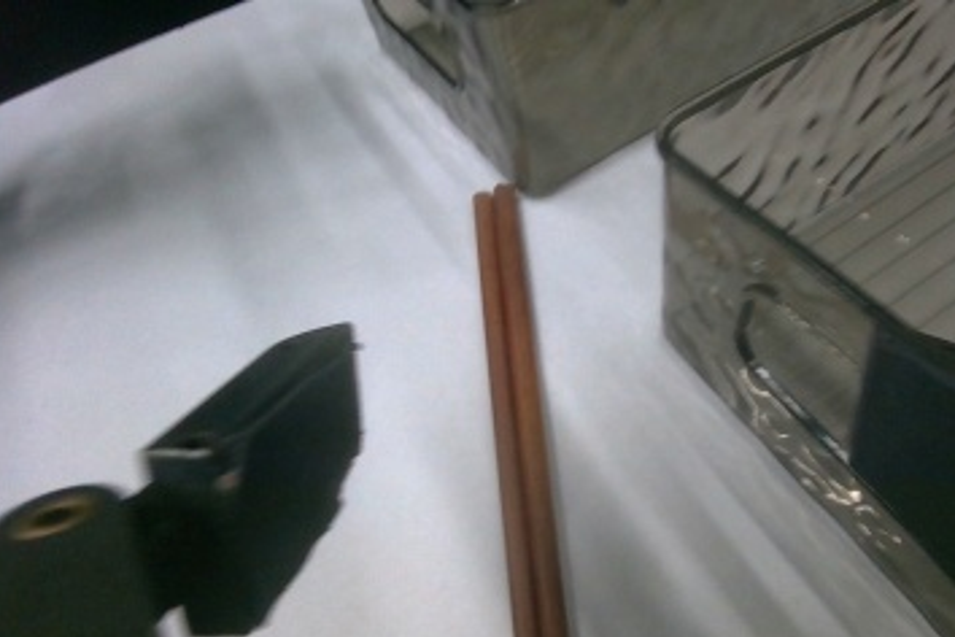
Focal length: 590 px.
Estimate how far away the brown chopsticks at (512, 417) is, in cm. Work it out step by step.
Real size ≈ 1.4 cm
Endpoints: (495, 419), (543, 414)
Size in pixels = sqrt((543 - 495)^2 + (419 - 414)^2) = 48 px
Distance = focal length * real size / size in pixels = 590 * 1.4 / 48 = 17.2 cm
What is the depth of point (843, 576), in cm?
14.2
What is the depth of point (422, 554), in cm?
16.0
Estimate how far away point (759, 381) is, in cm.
14.0
